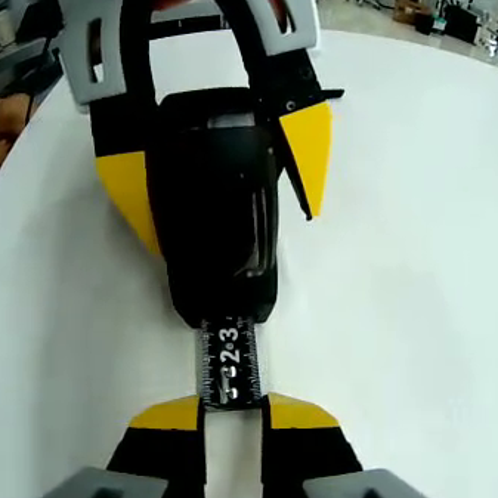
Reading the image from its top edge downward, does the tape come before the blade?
yes
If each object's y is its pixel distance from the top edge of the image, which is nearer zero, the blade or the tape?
the tape
